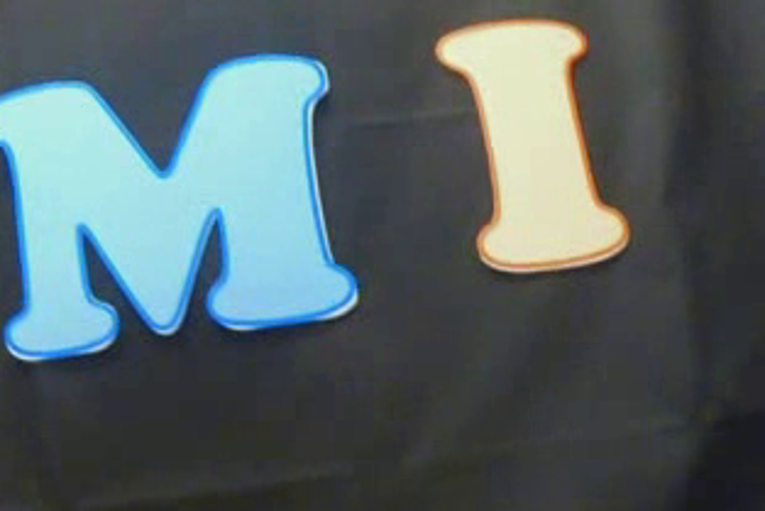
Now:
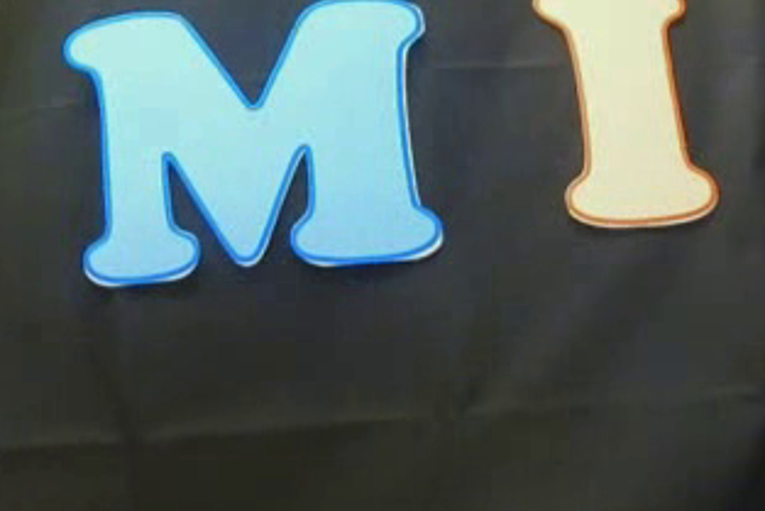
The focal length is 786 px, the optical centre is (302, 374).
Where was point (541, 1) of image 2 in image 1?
[444, 49]
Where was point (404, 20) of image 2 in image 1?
[308, 78]
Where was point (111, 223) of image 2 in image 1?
[30, 296]
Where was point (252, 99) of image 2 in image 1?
[163, 165]
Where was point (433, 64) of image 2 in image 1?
[341, 120]
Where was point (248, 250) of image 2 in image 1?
[165, 318]
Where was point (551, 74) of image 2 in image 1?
[457, 123]
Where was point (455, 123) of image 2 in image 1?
[365, 177]
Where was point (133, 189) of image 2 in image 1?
[49, 261]
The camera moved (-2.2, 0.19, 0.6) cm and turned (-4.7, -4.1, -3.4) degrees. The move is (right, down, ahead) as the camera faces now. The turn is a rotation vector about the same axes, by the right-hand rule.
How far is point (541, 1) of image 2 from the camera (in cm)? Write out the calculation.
Match in image 1: (444, 49)
Lens distortion: too large to triangulate
Estimated depth ≈ 68.5 cm
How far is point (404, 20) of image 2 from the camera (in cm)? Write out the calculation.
Match in image 1: (308, 78)
Lens distortion: too large to triangulate
Estimated depth ≈ 69.5 cm
